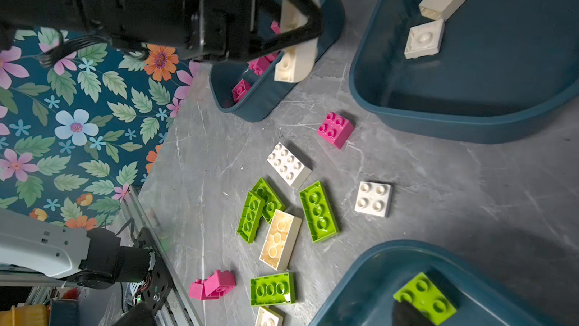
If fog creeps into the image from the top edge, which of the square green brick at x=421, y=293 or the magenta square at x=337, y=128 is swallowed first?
The magenta square
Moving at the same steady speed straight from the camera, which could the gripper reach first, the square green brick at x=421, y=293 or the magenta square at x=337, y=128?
The square green brick
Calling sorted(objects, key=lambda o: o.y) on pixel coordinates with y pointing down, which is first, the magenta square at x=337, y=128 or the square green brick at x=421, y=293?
The magenta square
